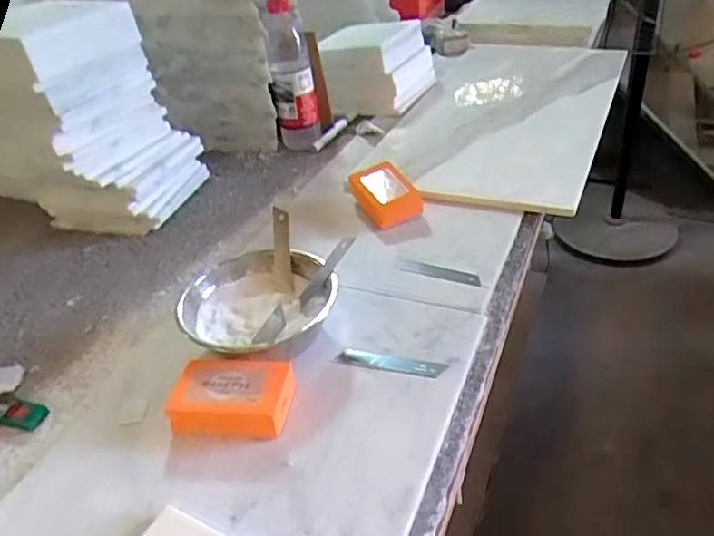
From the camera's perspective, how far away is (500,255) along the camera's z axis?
66.5 centimetres

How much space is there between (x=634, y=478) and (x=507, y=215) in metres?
0.89

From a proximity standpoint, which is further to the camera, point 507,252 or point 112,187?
point 112,187

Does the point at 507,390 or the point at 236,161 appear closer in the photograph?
the point at 236,161

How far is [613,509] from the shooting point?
49.68 inches

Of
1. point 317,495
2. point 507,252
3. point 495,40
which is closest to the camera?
point 317,495

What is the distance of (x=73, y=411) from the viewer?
1.845 ft

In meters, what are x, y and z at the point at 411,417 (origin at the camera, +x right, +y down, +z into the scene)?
(0.045, 0.124, 0.505)

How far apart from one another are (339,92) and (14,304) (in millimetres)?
669

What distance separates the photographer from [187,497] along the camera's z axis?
18.27 inches

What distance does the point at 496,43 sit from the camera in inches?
57.02

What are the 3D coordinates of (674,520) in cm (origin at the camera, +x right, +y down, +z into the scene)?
(64.7, 51.4, 122.7)

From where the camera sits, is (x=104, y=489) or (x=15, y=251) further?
(x=15, y=251)

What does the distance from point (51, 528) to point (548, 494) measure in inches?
42.93

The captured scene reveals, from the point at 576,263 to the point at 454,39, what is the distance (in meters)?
0.87

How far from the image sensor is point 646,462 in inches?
52.39

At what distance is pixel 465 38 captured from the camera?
1.49 meters

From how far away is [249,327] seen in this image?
59.0 cm

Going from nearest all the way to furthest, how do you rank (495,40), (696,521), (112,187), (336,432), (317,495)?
1. (317,495)
2. (336,432)
3. (112,187)
4. (696,521)
5. (495,40)

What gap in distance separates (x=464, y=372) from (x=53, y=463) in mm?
353

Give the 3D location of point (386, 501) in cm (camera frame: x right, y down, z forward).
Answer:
(2.2, 16.8, 44.0)

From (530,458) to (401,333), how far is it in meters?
0.91

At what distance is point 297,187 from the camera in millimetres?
881
